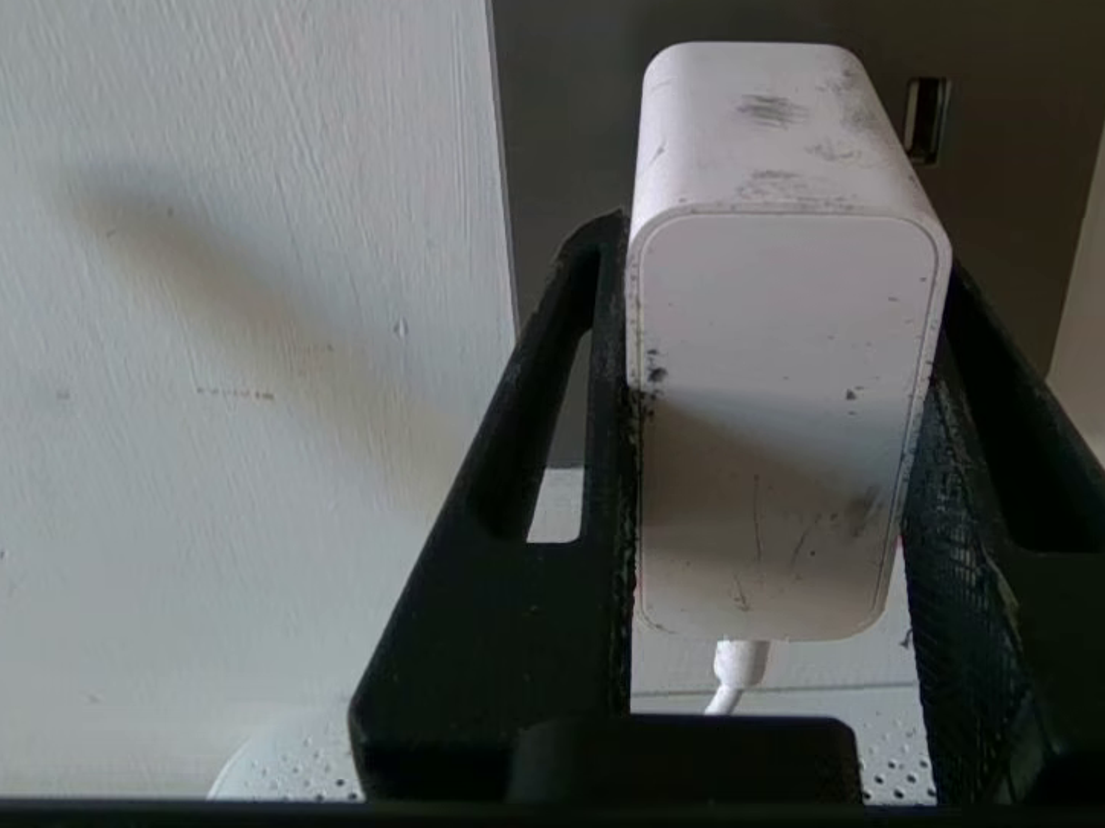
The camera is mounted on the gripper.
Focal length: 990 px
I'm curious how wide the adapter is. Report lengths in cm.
~3.0 cm
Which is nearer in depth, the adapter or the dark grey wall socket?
the adapter
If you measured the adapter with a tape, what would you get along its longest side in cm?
~7.4 cm
